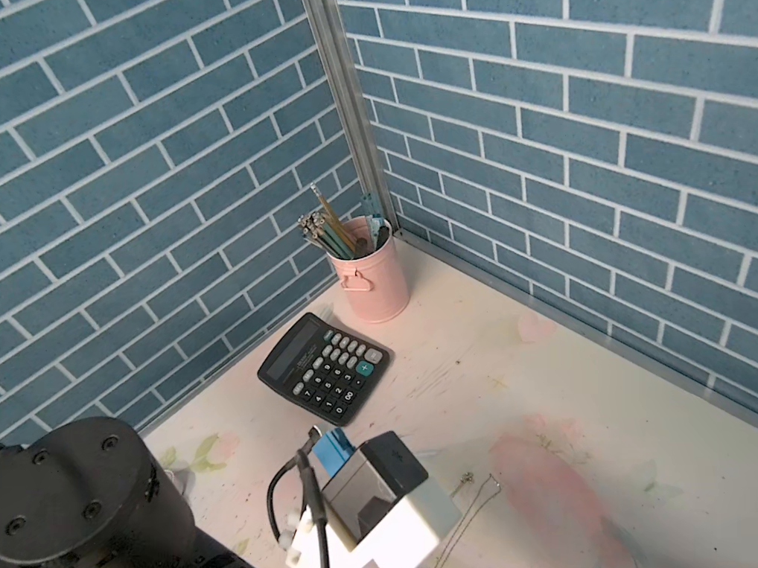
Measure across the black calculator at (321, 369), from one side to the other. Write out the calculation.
True size ≈ 11.4 cm
Edges: (301, 406), (343, 331)
Apparent size = sqrt((343 - 301)^2 + (406 - 331)^2) = 86 px
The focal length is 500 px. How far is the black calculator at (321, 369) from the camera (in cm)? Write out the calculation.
Distance = focal length * true size / apparent size = 500 * 11.4 / 86 = 66.3 cm
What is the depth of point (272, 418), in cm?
67.1
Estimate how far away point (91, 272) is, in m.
0.639
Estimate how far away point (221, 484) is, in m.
0.624
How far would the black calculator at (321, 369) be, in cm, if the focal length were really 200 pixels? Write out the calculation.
Distance = focal length * true size / apparent size = 200 * 11.4 / 86 = 26.5 cm
